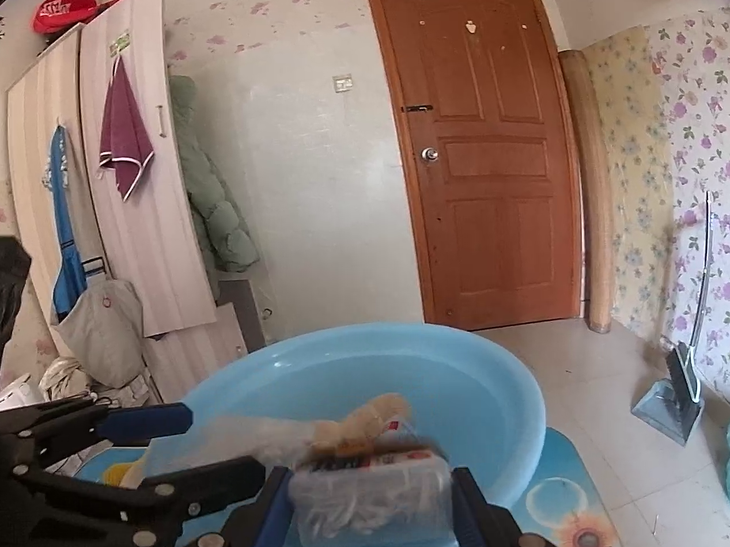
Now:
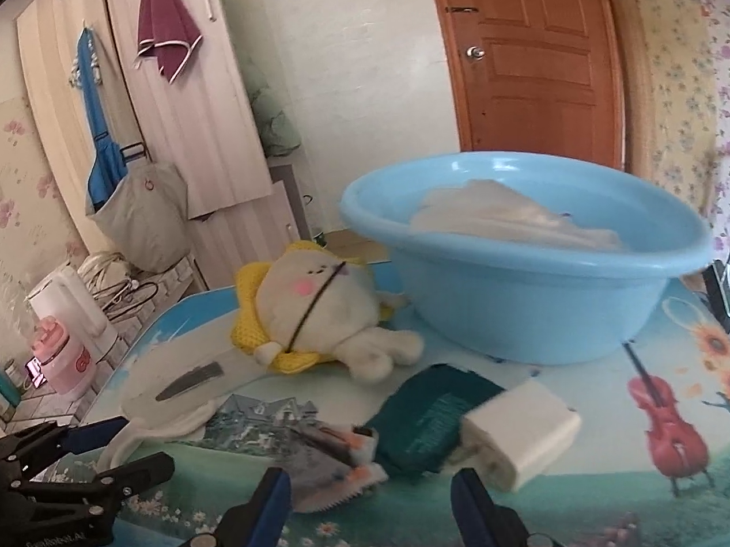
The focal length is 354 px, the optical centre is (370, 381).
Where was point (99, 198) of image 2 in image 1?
[62, 308]
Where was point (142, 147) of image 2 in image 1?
[101, 262]
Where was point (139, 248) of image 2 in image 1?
[96, 363]
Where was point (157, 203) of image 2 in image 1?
[113, 321]
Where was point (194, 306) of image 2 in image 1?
[109, 462]
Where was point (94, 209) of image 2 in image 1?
[58, 320]
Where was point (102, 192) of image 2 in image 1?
[66, 301]
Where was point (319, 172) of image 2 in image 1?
[279, 285]
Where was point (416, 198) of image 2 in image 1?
[260, 397]
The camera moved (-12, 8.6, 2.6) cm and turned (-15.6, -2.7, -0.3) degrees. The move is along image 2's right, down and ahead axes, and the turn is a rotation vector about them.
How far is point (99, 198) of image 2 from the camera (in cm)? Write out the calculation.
Match in image 1: (62, 308)
Lens distortion: too large to triangulate
Estimated depth: about 63.3 cm
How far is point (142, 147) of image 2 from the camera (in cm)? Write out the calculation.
Match in image 1: (101, 262)
Lens distortion: too large to triangulate
Estimated depth: about 63.7 cm
